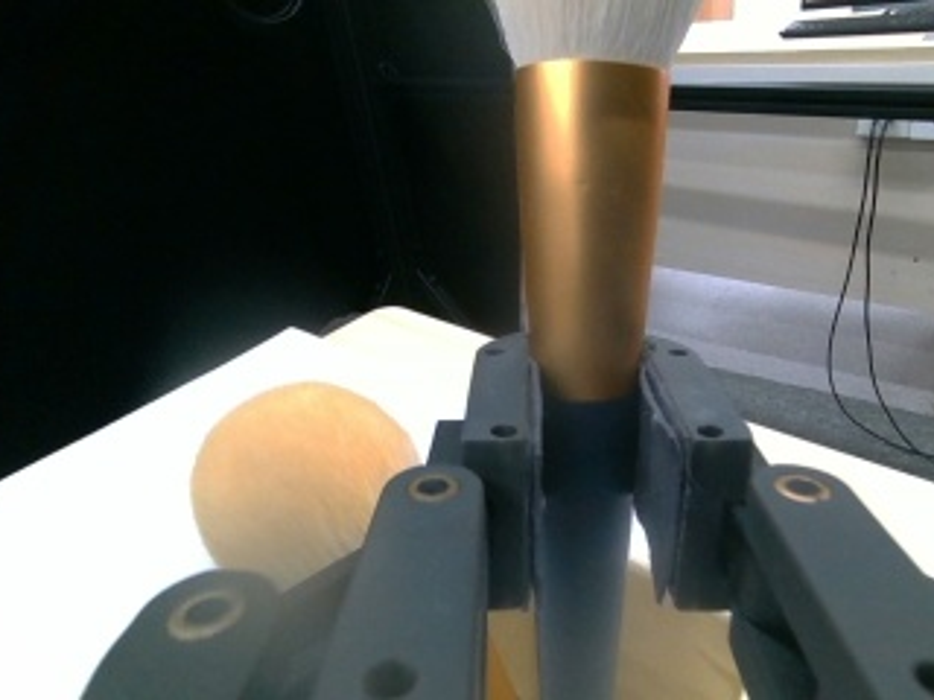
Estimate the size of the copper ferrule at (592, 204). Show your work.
True span ≈ 4.5 cm
Endpoints: (592, 62), (592, 398)
Span in the image = 398 − 62 = 336 px
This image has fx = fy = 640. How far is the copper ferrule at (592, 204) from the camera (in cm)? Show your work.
Depth = focal length × true span / span in the image = 640 × 4.5 / 336 = 8.6 cm
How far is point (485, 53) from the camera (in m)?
1.126
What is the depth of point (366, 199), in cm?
136.2
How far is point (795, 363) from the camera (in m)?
1.489
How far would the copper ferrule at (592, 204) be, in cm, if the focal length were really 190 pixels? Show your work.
Depth = focal length × true span / span in the image = 190 × 4.5 / 336 = 2.5 cm
